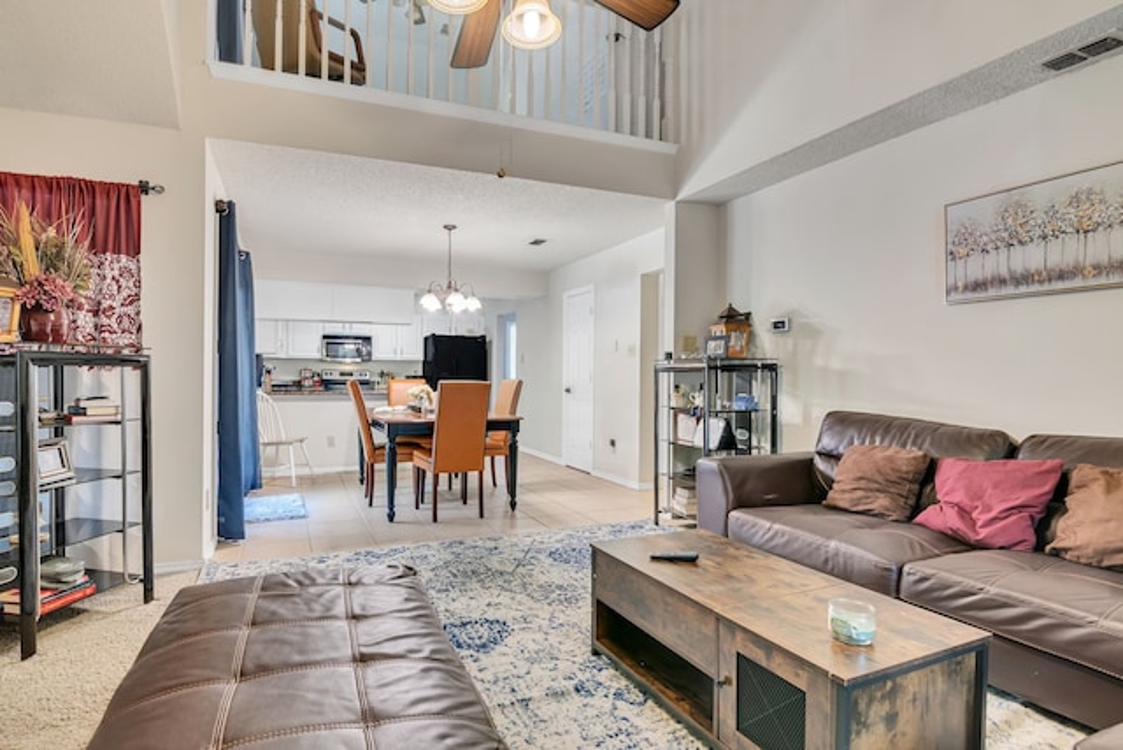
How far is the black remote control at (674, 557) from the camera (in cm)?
210.9
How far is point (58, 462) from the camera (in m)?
2.557
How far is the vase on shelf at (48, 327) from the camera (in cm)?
246.9
